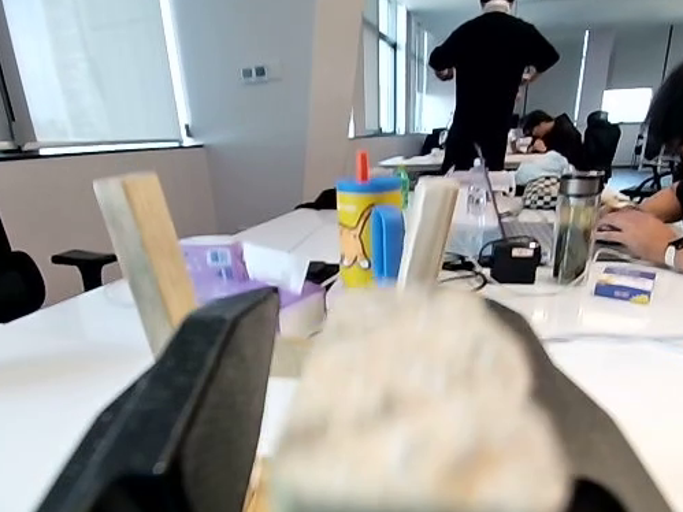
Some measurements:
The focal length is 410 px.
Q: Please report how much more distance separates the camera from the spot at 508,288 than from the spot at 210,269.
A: 10.6cm
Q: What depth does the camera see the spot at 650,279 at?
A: 67.9cm
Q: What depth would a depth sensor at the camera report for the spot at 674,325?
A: 56.7cm
